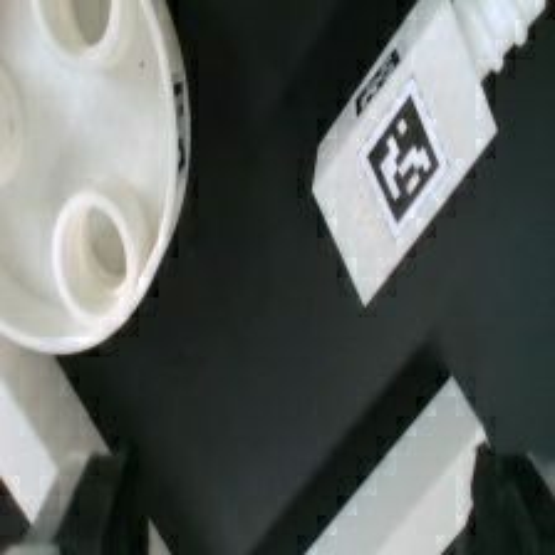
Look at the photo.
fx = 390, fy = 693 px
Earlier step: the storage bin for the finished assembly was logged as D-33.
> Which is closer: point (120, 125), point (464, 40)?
Point (464, 40).
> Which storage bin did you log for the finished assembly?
The storage bin logged for the finished assembly was D-33.
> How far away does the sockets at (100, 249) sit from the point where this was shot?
That's 178 mm.
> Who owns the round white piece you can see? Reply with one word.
Unknown
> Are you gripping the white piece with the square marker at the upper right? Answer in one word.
No
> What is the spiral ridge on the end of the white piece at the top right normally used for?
It is normally used to screw the piece into a matching hole.
